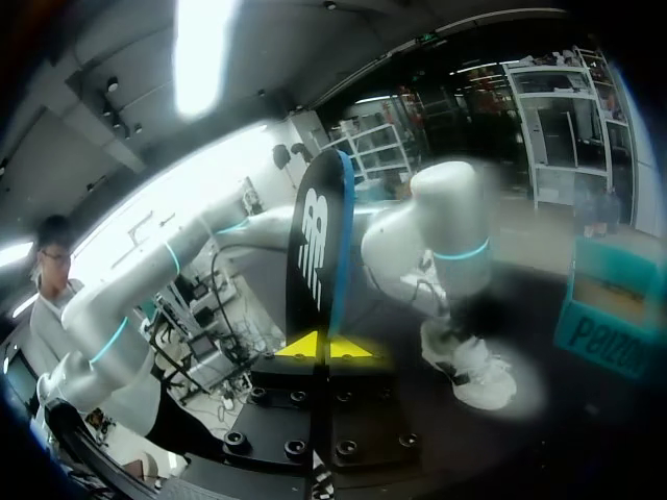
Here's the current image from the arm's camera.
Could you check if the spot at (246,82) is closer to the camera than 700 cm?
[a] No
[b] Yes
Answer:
b
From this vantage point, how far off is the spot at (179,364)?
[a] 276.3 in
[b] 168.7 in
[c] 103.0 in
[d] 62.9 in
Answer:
d
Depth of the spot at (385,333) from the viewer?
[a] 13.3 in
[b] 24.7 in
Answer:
b
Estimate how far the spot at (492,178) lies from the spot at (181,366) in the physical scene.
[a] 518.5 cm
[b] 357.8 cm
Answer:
a
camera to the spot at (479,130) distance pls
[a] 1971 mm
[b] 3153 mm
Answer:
b
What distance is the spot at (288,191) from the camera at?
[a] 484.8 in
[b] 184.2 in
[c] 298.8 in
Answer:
b
